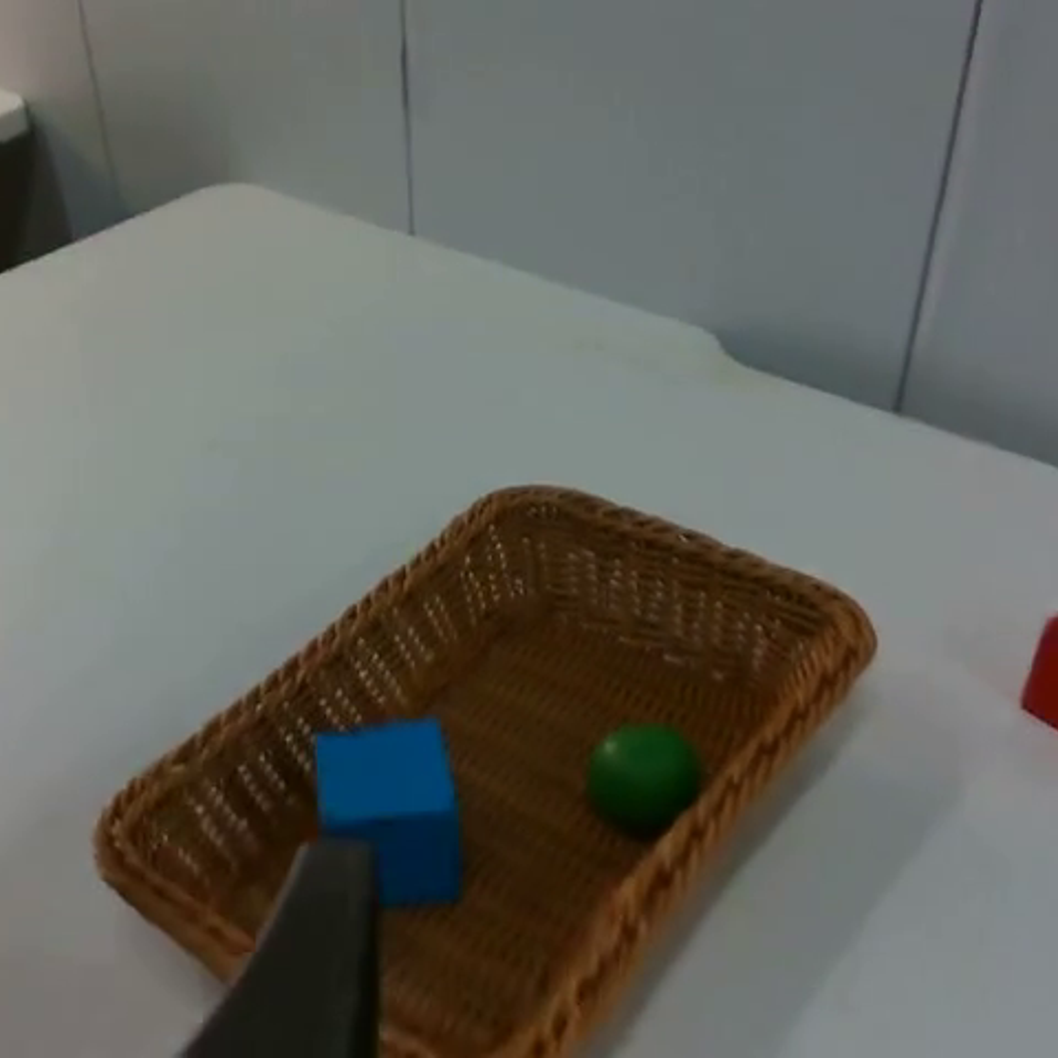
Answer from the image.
1. How far is it from the green ball seen at (642, 772) over to the basket seen at (565, 616), in centimetres? No need to be exact. Just the number.
14
2. Find the true width of the blue cube seen at (384, 776). Measure in centimetres. No need to be exact. Just the number.
5
3. Ranking the basket seen at (565, 616) and the green ball seen at (642, 772) by distance from the camera, which comes out farther?
basket
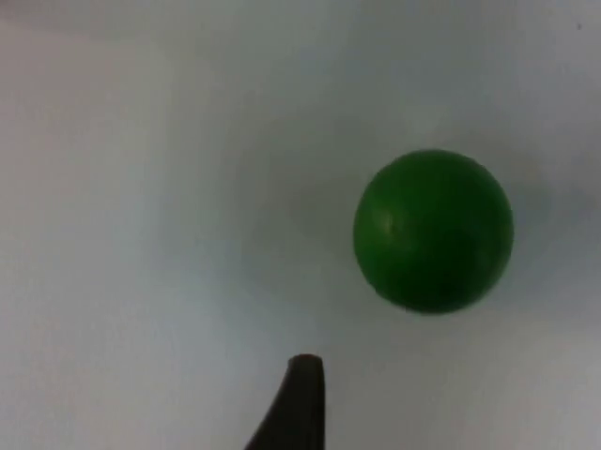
4. Find the true width of the green ball seen at (433, 233). Measure in centimetres. No need to be exact. Just the number.
4
